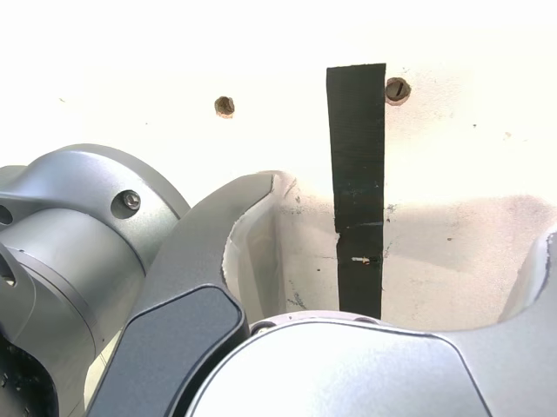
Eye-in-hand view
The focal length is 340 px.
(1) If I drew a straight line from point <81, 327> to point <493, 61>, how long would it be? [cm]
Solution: About 16.7 centimeters, straight-line.
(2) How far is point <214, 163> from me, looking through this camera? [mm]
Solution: Its depth is about 148 millimeters.
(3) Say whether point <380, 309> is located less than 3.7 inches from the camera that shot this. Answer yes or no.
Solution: no
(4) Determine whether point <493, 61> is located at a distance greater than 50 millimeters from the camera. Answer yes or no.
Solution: yes
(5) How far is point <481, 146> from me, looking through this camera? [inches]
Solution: Approximately 4.7 inches.
